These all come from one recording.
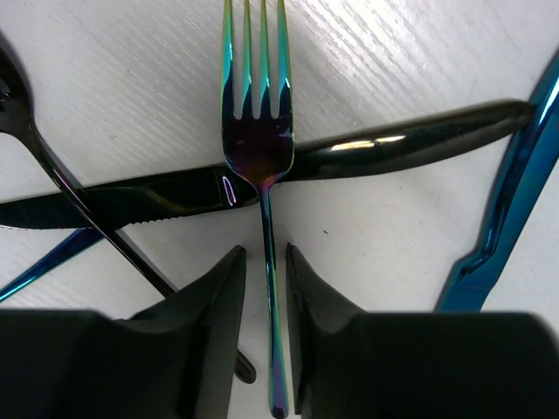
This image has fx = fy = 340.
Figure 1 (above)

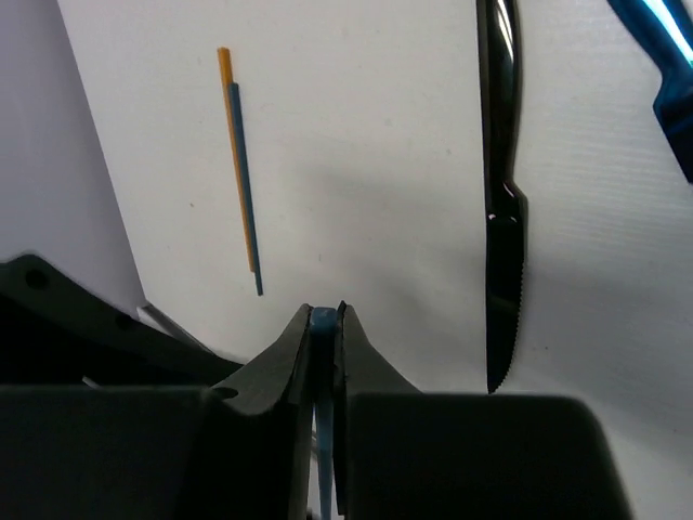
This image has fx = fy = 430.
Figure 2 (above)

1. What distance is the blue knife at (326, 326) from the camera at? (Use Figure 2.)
0.123 meters
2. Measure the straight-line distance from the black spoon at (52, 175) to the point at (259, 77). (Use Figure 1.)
0.087 meters
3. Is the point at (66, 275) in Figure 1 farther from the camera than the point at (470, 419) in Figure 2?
yes
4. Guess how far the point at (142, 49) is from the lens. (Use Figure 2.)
0.405 meters
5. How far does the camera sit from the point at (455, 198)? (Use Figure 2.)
0.220 meters
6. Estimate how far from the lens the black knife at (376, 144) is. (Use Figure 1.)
0.125 meters
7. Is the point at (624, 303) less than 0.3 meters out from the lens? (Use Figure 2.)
yes
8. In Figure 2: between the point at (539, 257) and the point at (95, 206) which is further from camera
the point at (95, 206)
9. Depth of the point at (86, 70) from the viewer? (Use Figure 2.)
0.530 meters
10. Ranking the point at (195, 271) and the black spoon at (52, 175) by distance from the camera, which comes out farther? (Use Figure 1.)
the point at (195, 271)
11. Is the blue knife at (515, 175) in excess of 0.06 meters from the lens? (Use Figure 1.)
yes
